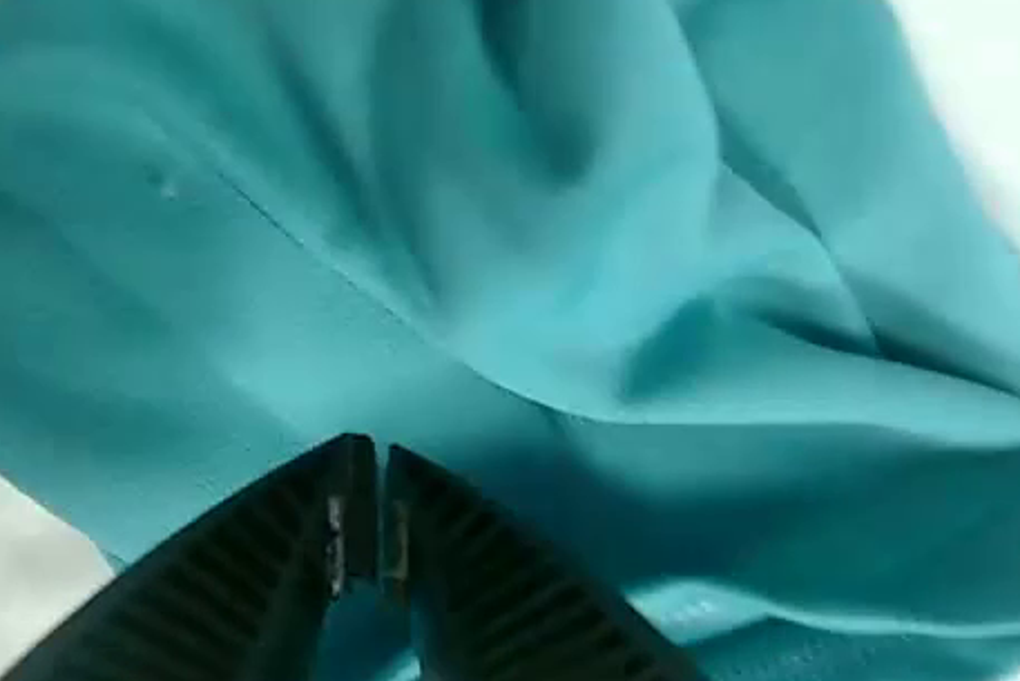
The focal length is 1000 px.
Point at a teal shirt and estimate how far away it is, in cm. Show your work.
Pixel: (434, 170)
Edges: (97, 546), (925, 91)
Span in the image = √((925 − 97)² + (546 − 91)²) = 945 px
Actual span ≈ 14.7 cm
Distance from the camera = focal length × actual span / span in the image = 1000 × 14.7 / 945 = 15.6 cm
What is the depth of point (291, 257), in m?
0.156
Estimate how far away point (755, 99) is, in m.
0.151
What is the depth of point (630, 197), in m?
0.143
